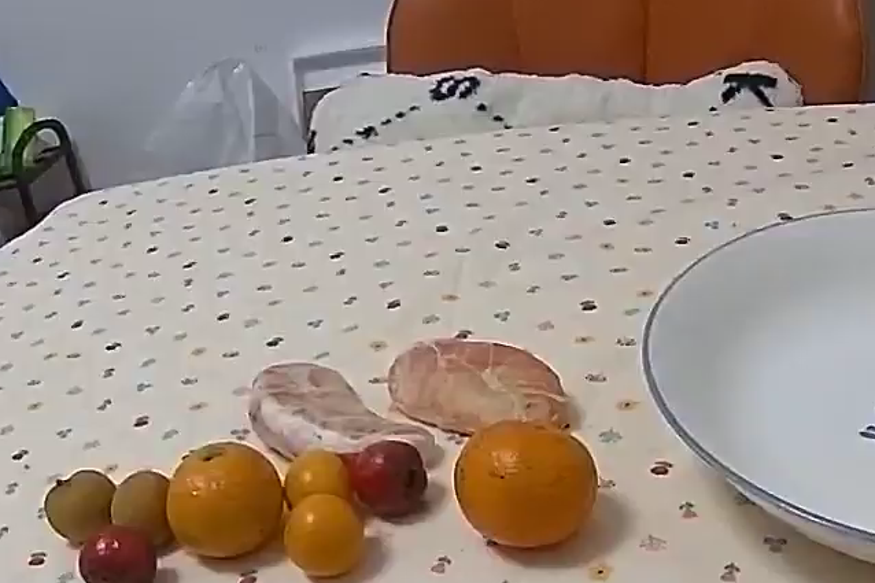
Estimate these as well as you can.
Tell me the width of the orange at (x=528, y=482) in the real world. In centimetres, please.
Something like 4.2 centimetres.
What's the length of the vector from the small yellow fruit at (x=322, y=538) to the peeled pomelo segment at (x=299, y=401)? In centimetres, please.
Just about 8.0 centimetres.
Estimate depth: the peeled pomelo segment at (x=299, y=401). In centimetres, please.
I'd say 37.6 centimetres.
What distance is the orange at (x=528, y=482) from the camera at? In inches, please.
About 11.7 inches from the camera.
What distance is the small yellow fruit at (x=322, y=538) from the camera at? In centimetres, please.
The camera is 31.1 centimetres from the small yellow fruit at (x=322, y=538).
